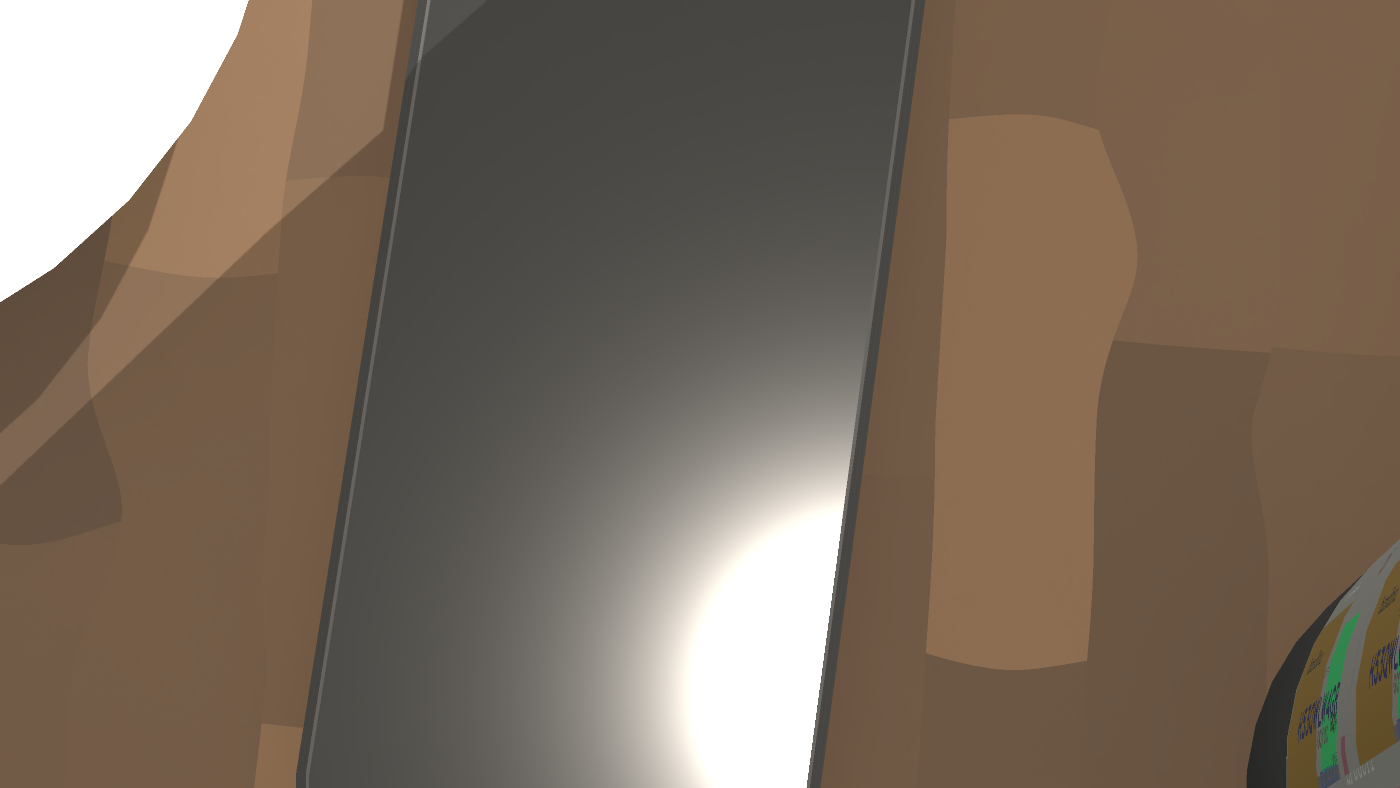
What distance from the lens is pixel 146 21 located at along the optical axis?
1.941 ft

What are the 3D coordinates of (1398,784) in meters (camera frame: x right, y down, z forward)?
(0.078, 0.044, 0.469)

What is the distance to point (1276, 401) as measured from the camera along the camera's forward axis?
59.9 centimetres

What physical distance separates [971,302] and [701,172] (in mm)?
43

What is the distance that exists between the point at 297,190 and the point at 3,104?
1.72 inches

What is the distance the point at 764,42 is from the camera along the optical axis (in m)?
0.600

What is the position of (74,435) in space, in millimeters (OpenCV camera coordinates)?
(-89, 6, 597)

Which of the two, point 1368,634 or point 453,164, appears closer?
point 1368,634

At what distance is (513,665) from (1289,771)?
110mm

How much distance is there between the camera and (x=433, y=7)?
60.0 cm

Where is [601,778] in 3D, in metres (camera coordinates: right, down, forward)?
(-0.014, 0.053, 0.579)

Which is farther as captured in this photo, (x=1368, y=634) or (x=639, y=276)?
(x=639, y=276)

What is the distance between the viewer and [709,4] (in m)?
0.601

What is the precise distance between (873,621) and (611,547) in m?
0.039

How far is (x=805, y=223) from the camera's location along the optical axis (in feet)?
1.951

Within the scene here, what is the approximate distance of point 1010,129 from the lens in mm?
606

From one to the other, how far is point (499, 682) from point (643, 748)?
22 millimetres

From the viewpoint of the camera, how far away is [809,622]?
0.584m

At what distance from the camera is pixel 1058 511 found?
0.595 meters

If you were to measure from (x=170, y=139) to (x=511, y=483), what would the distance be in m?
0.068
